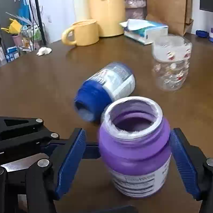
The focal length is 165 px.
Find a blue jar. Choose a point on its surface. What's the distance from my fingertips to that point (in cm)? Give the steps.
Where the fingertips would meet: pixel (129, 131), depth ≈ 12.9 cm
Blue jar: pixel (105, 89), depth ≈ 21.6 cm
Ahead = object depth − fingertip depth = 21.6 − 12.9 = 8.7 cm
Right of the fingertips ≈ -3.0 cm
Down from the fingertips ≈ -3.2 cm
Total distance = √(ahead² + right² + down²) = √(8.7² + (-3.0)² + (-3.2)²) = 9.7 cm
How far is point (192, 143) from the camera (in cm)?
20.5
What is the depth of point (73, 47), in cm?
55.1
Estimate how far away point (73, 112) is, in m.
0.269
